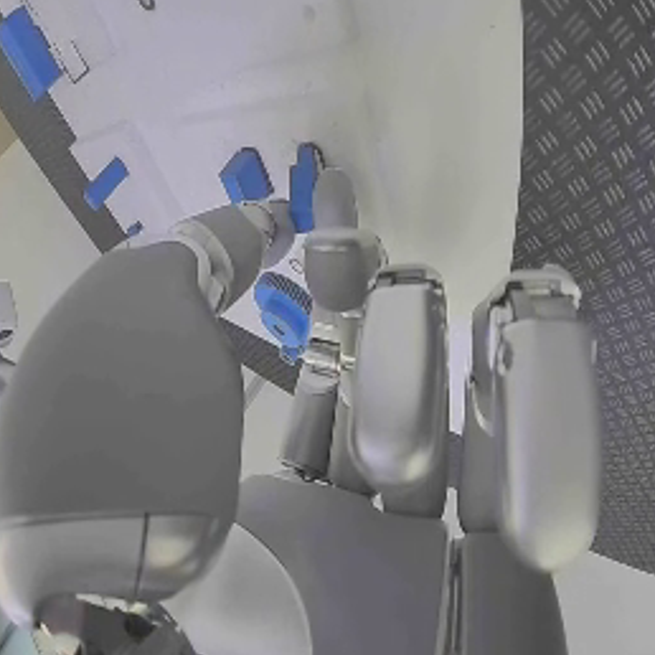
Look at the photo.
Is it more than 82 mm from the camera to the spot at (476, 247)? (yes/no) yes
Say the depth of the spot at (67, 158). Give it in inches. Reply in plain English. The spot at (67, 158) has a depth from the camera of 12.9 in.
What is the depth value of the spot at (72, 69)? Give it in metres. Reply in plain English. The spot at (72, 69) has a depth from the camera of 0.146 m.
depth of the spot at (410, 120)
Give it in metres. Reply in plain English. From the lens, the spot at (410, 120) is about 0.105 m away.
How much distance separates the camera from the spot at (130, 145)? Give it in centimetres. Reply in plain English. Relative to the camera, the spot at (130, 145) sits at a depth of 19.7 cm.
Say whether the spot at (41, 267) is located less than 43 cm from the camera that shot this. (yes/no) no
